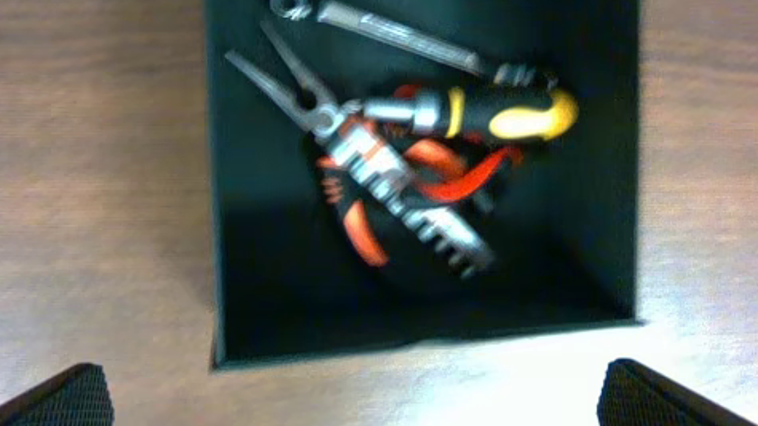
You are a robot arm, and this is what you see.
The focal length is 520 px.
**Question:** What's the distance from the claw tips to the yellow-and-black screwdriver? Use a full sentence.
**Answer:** The gap between the jaw tips and the yellow-and-black screwdriver is about 19.8 centimeters.

